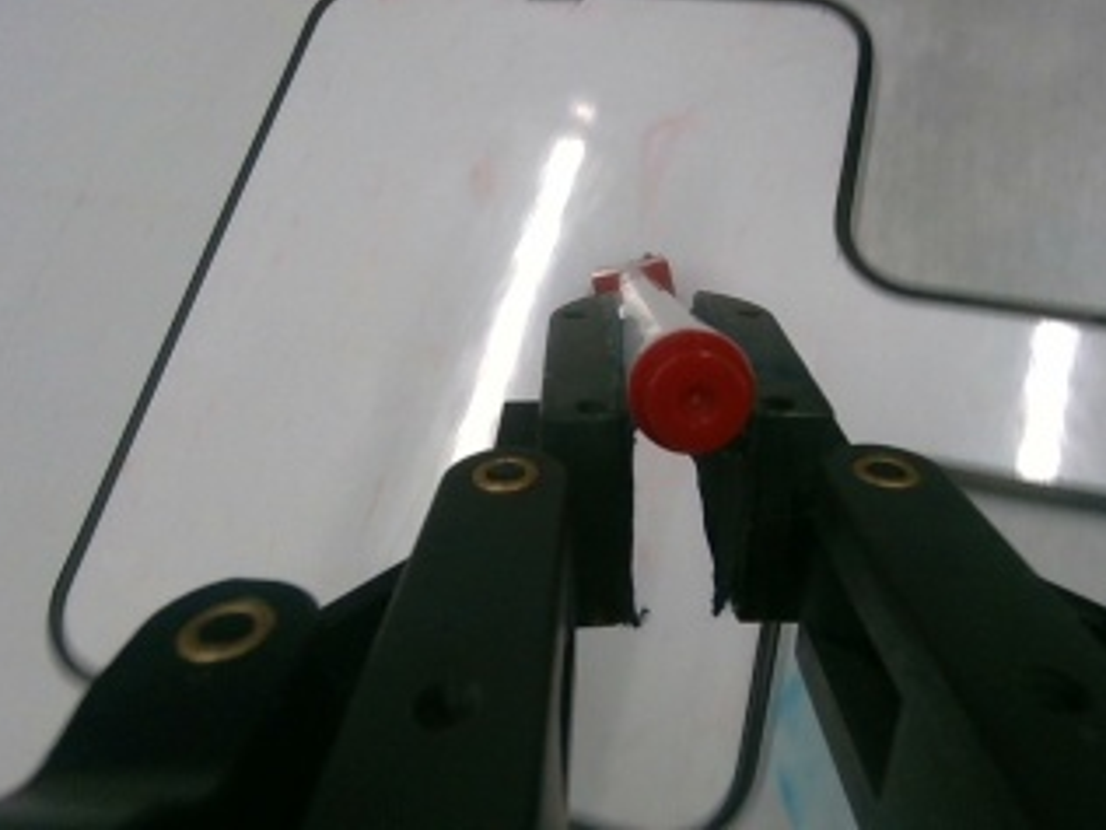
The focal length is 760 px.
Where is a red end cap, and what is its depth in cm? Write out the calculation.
Pixel: (691, 383)
Endpoints: (631, 392), (754, 392)
Size in pixels = 754 − 631 = 123 px
Physical size ≈ 1.3 cm
Distance = focal length × physical size / size in pixels = 760 × 1.3 / 123 = 8.0 cm
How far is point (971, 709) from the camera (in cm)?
5.1
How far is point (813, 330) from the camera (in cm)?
16.9
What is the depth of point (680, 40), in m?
0.204
